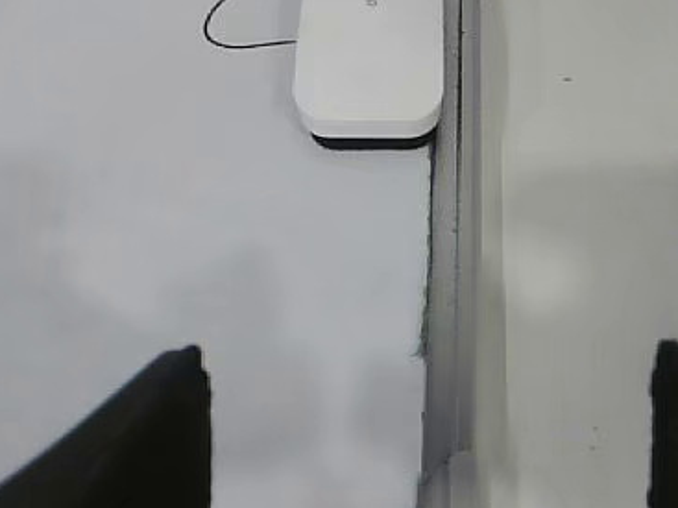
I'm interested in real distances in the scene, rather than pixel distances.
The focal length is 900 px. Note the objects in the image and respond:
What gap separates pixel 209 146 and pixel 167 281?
0.07m

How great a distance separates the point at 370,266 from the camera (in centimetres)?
34.8

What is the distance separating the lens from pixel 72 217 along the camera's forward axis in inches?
14.75

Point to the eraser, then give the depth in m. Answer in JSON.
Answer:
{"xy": [372, 28], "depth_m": 0.388}

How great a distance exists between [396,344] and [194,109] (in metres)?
0.15

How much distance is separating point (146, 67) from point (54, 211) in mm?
84

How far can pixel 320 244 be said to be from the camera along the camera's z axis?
35.7 cm

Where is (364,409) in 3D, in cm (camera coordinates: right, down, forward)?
(0.9, 5.4, 31.6)

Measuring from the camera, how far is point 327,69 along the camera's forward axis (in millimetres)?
379

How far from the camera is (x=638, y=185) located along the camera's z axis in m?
0.38

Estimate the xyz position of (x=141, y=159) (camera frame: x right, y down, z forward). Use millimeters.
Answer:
(-82, -40, 388)

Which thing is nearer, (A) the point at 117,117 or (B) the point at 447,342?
(B) the point at 447,342

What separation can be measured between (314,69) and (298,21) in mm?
59

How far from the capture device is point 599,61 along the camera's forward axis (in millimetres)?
416

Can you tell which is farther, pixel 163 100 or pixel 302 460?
pixel 163 100

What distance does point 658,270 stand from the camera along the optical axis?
0.35 meters

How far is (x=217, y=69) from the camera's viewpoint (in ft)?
1.36

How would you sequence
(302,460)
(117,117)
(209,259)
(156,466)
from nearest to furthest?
(156,466) < (302,460) < (209,259) < (117,117)
